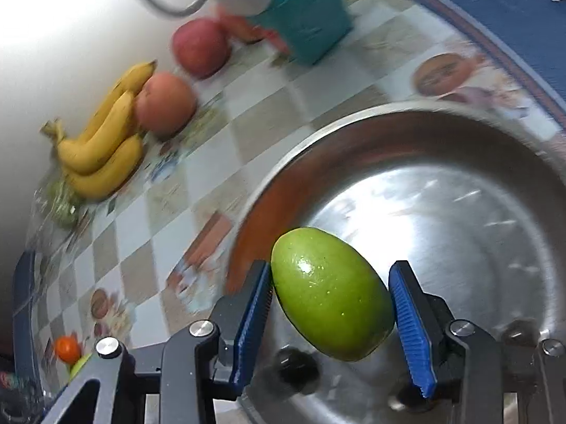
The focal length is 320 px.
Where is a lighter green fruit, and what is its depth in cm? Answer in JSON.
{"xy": [330, 292], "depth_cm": 9.8}
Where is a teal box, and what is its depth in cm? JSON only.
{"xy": [307, 12], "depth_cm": 24.3}
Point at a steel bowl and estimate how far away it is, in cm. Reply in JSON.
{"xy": [449, 189], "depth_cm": 19.0}
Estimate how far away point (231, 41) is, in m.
0.38
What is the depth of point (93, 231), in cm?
35.1
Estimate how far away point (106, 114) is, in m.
0.34
